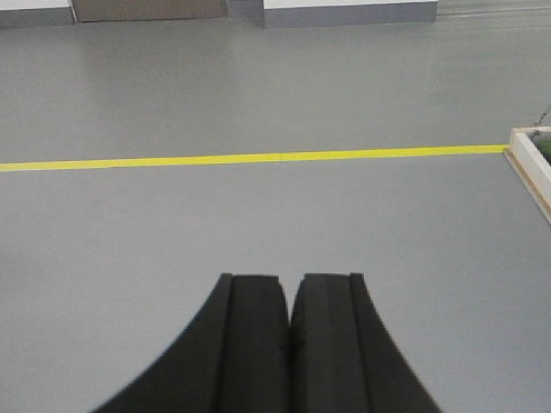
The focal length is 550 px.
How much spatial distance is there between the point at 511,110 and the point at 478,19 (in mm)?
1127

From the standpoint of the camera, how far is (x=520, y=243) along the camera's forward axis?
1460 mm

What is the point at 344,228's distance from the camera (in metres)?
1.557

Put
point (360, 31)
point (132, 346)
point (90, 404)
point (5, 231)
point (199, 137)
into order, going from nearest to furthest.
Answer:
point (90, 404), point (132, 346), point (5, 231), point (199, 137), point (360, 31)

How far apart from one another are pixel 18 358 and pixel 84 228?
46.2cm

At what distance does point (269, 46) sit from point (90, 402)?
82.86 inches

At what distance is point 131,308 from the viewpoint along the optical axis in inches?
53.97

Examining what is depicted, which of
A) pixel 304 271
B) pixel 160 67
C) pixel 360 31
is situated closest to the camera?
pixel 304 271

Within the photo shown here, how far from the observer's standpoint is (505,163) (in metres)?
1.776

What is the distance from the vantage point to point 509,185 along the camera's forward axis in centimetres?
167.9

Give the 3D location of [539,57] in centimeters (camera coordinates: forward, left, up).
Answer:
(248.3, -120.6, 68.2)

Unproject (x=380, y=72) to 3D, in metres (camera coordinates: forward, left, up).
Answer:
(2.474, -0.474, 0.610)

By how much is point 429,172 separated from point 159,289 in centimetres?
91.1

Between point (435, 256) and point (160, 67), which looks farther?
point (160, 67)

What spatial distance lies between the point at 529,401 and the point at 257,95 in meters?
1.623

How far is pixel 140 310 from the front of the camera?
1.361m

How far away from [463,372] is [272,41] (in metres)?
2.145

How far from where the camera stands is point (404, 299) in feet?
4.350

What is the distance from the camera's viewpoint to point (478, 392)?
1114 millimetres

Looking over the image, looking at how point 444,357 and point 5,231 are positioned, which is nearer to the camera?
point 444,357

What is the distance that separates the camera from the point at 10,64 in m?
2.857

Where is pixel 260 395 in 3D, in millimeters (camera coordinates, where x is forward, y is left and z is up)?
(100, 3, -33)

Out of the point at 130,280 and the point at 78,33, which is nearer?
the point at 130,280
